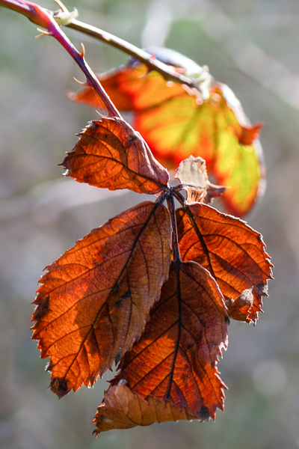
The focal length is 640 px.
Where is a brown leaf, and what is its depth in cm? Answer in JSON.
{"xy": [101, 295], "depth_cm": 17.9}
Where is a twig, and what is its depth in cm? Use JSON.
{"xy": [134, 53], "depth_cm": 20.3}
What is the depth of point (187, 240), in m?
0.189
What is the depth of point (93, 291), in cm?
17.9
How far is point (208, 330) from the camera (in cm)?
17.7
